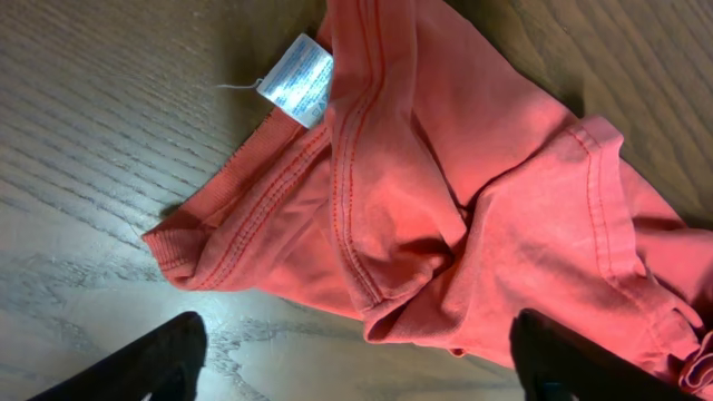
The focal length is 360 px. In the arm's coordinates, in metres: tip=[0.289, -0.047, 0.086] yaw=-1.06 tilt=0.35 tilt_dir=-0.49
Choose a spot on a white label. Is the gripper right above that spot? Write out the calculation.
White label: pixel (298, 76)
Going straight down, the gripper lands at: (306, 228)
Offset right in the image: about -0.002 m
Offset up in the image: about 0.068 m
Image right, in the arm's axes = (cos(yaw), sin(yaw)) = (cos(-1.06), sin(-1.06)) = (0.489, -0.872)
Image up, in the arm's axes = (-sin(yaw), cos(yaw)) = (0.872, 0.489)
Move = offset right * image right + offset up * image up = -0.002 * (0.489, -0.872) + 0.068 * (0.872, 0.489) = (0.058, 0.035) m
New position = tip + move = (0.289, -0.047) + (0.058, 0.035) = (0.347, -0.012) m
Distance to move = sqrt(0.058^2 + 0.035^2) = 0.068 m
Lined up (within 0.02 m)? 0.068 >= 0.02, so no
